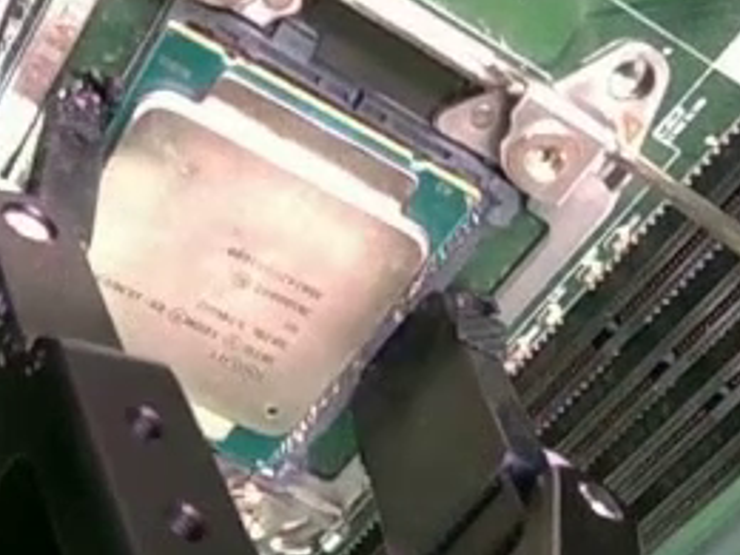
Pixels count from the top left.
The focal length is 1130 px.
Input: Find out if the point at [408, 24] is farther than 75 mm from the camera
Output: Yes
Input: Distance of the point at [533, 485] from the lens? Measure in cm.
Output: 12.4 cm
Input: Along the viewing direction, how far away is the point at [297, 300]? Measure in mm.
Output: 149 mm
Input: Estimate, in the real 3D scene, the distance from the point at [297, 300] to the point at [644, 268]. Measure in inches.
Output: 1.9 in
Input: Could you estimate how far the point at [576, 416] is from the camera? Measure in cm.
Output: 17.1 cm
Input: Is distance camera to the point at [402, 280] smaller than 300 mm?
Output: Yes
